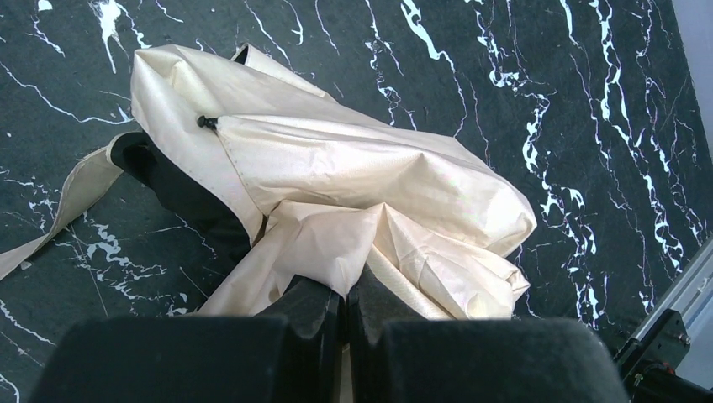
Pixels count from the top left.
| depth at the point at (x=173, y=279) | 20.6 cm |
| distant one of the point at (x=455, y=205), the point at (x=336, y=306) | the point at (x=455, y=205) |
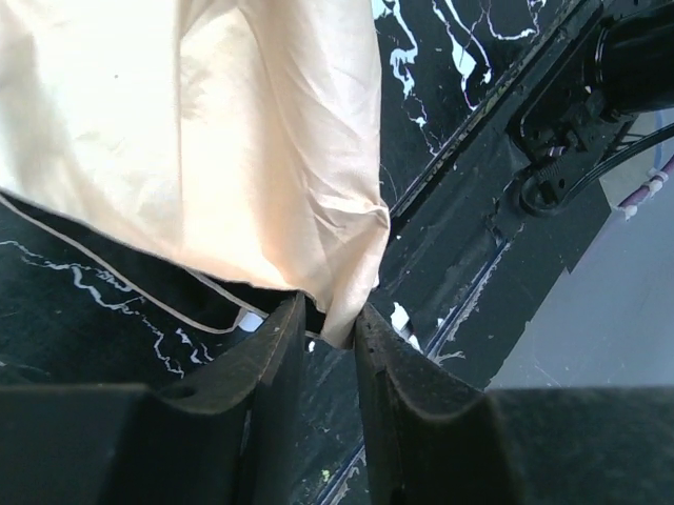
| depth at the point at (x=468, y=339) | 26.7 cm |
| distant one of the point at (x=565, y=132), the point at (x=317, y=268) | the point at (x=565, y=132) |
